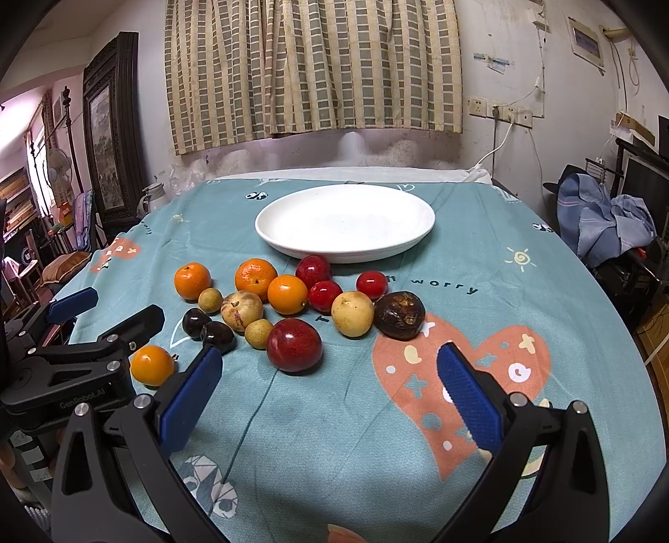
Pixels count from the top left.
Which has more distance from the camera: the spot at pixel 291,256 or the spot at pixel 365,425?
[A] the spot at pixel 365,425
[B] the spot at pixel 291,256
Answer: [B]
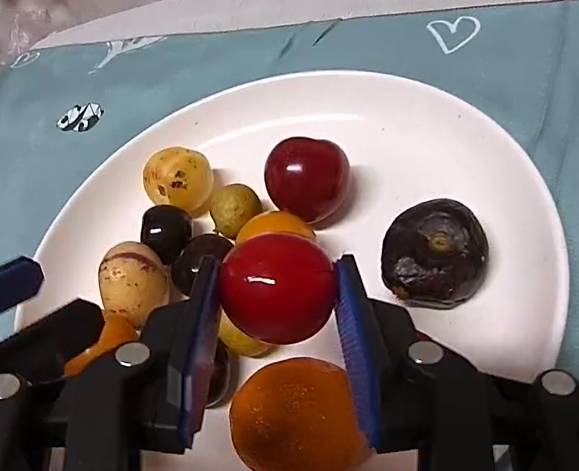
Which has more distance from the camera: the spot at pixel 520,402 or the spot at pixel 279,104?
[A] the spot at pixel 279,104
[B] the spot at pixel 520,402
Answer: [A]
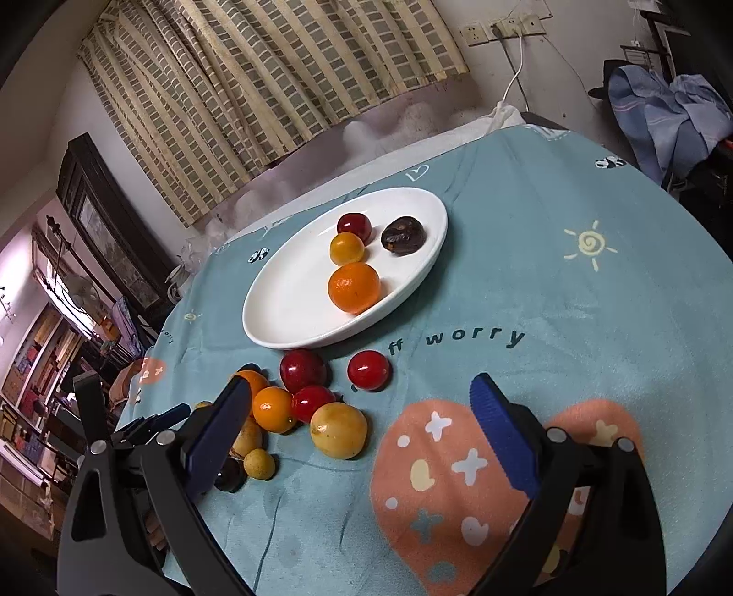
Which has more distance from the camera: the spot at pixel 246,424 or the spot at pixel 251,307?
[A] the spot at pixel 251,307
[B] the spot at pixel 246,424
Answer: [A]
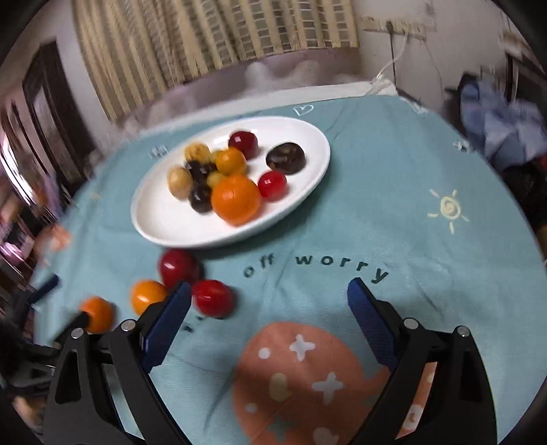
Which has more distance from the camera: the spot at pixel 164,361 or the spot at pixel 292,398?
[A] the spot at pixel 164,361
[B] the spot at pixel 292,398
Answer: [A]
